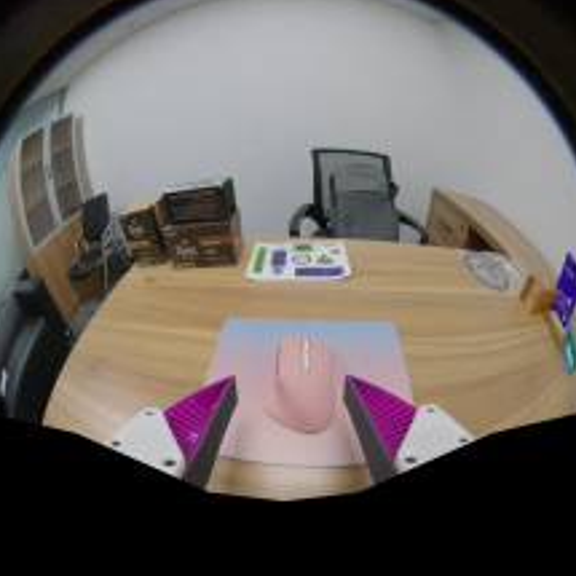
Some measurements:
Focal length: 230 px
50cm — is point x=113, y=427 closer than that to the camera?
Yes.

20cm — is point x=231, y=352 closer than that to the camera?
No.

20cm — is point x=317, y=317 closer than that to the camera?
No.

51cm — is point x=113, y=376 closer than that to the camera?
Yes.

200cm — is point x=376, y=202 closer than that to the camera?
Yes.

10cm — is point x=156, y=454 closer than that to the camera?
Yes.

